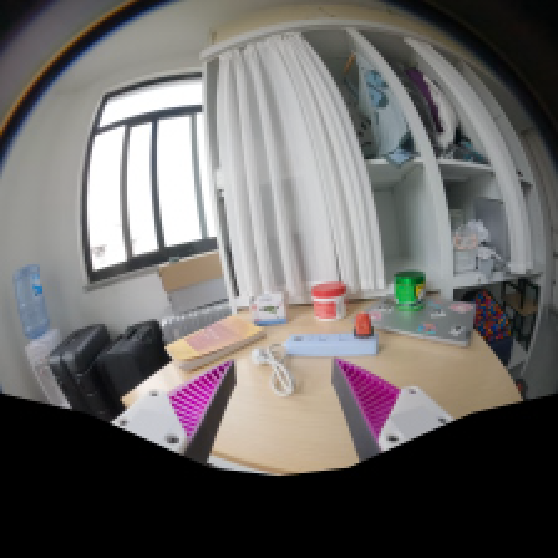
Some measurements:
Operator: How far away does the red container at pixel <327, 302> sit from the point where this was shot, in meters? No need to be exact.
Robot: 0.56 m.
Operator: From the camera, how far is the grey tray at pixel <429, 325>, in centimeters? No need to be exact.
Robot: 38 cm.
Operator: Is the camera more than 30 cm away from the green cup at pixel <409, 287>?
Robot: Yes.
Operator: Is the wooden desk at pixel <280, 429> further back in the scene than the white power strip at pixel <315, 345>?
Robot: No.
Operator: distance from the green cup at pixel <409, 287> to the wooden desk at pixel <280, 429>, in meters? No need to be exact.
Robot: 0.44 m.
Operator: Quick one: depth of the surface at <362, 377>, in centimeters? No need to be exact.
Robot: 11 cm.
